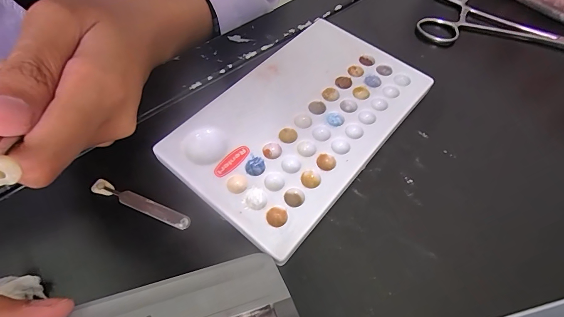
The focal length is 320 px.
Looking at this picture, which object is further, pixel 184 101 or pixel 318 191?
pixel 184 101

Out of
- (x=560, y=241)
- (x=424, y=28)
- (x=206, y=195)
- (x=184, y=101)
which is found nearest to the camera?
(x=206, y=195)

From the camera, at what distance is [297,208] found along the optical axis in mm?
158

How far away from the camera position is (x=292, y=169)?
0.561ft

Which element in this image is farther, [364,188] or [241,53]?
[241,53]

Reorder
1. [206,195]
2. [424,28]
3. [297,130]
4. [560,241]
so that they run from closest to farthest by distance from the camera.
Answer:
[206,195] → [297,130] → [424,28] → [560,241]

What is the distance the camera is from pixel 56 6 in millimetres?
130

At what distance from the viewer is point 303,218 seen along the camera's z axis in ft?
0.51

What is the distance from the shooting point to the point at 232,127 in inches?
7.18

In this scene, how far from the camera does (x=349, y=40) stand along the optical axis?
0.23 meters

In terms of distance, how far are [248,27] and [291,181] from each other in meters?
0.14

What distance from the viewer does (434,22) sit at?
0.24 m

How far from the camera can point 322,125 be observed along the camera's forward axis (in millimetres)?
186

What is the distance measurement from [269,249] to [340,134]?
77 millimetres

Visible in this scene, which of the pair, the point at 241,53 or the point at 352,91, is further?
the point at 241,53

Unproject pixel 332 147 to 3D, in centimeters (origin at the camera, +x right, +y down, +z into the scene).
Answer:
(2.9, -0.6, 17.9)

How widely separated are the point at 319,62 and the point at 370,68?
0.112 ft

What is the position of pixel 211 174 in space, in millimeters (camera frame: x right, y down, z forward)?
(-37, 9, 167)

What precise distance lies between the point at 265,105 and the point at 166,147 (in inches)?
2.46

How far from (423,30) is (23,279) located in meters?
0.29

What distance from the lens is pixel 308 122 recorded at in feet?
0.61

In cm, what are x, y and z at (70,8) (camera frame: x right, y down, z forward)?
(-8.8, -6.2, 13.3)

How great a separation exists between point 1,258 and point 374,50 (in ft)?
0.84
